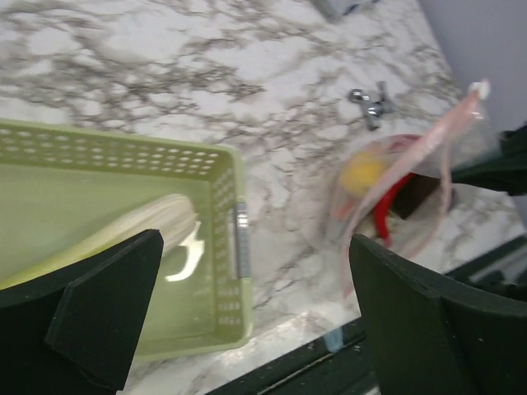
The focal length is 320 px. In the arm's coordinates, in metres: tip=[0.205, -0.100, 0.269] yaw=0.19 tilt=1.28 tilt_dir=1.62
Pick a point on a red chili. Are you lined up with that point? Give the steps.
Red chili: pixel (381, 209)
Going straight down, the gripper lands at: (165, 292)
Gap right in the image ~ 0.256 m
Gap up in the image ~ 0.111 m
Image right, in the arm's axes = (cos(yaw), sin(yaw)) = (cos(0.19), sin(0.19)) = (0.982, 0.189)
Image up, in the arm's axes = (-sin(yaw), cos(yaw)) = (-0.189, 0.982)
Move = gap right * image right + gap up * image up = 0.256 * (0.982, 0.189) + 0.111 * (-0.189, 0.982) = (0.230, 0.157) m
Goal = tip + move = (0.205, -0.100) + (0.230, 0.157) = (0.435, 0.057) m
Length of the move = sqrt(0.230**2 + 0.157**2) = 0.278 m
Lined up (within 0.02 m)? 0.278 >= 0.02, so no
